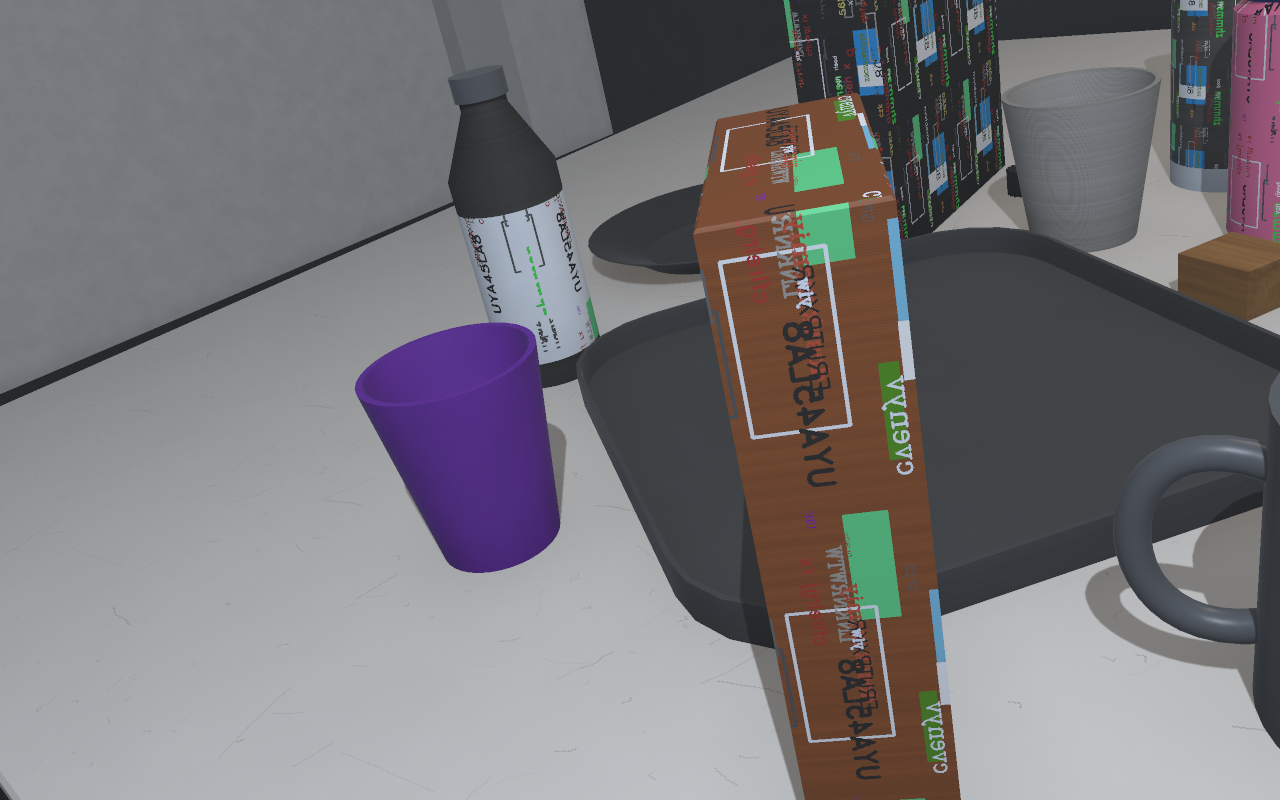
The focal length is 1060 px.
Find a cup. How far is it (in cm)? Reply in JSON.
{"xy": [1083, 152], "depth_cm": 58.3}
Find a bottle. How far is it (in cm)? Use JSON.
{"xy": [518, 225], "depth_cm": 56.7}
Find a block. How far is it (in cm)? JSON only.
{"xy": [1233, 274], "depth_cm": 50.1}
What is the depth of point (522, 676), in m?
0.385
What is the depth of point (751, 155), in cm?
23.9
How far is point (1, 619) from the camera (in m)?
0.504
